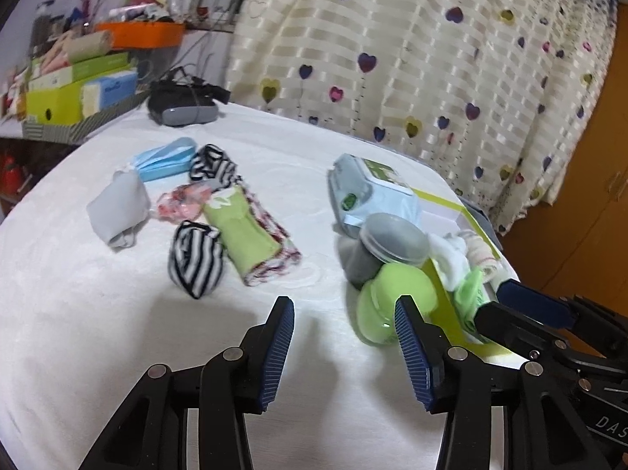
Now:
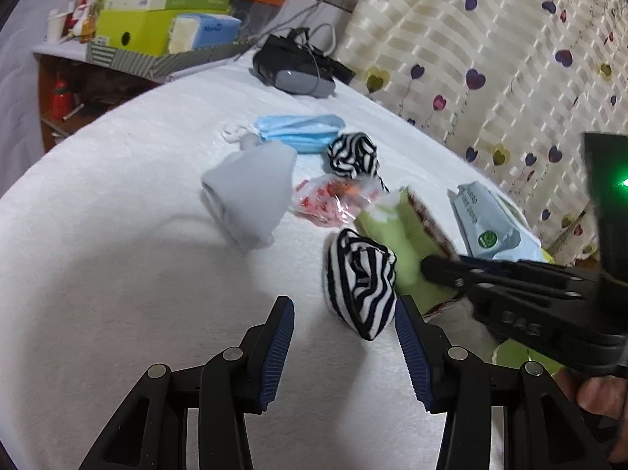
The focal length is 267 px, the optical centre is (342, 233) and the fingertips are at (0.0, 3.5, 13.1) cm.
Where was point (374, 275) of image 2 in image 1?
[194, 248]
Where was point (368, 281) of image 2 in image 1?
[190, 253]
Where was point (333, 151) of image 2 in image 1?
[191, 165]
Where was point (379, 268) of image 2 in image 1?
[198, 242]
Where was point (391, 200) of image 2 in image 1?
[228, 192]
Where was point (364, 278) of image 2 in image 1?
[187, 252]
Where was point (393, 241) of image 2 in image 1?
[222, 221]
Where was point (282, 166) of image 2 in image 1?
[128, 188]
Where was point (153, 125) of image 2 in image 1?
[70, 181]
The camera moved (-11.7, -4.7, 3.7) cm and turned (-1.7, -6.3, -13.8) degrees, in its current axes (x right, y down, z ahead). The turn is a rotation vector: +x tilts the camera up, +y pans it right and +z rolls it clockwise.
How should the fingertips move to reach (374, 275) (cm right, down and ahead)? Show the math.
In image 1: (194, 248)
Lens distortion: too large to triangulate
Depth by eye ≈ 16.6 cm
Right of the camera = (x - centre x) · depth / focal length = (374 - 342) · 16.6 / 267 = 2.0 cm
Down from the camera = (y - centre y) · depth / focal length = (275 - 233) · 16.6 / 267 = 2.6 cm
From the fingertips = (right, down, depth) - fingertips = (2.0, 2.6, 16.6) - (0.0, 3.5, 13.1) = (2.0, -0.9, 3.5) cm
If I closed now, would that point be between the fingertips? no
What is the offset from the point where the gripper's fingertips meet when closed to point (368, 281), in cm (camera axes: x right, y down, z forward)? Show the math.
In image 1: (190, 253)
Lens distortion: too large to triangulate
Depth by eye ≈ 16.4 cm
Right of the camera = (x - centre x) · depth / focal length = (368 - 342) · 16.4 / 267 = 1.6 cm
Down from the camera = (y - centre y) · depth / focal length = (281 - 233) · 16.4 / 267 = 2.9 cm
From the fingertips = (right, down, depth) - fingertips = (1.6, 2.9, 16.4) - (0.0, 3.5, 13.1) = (1.6, -0.6, 3.3) cm
If I closed now, would that point be between the fingertips? no
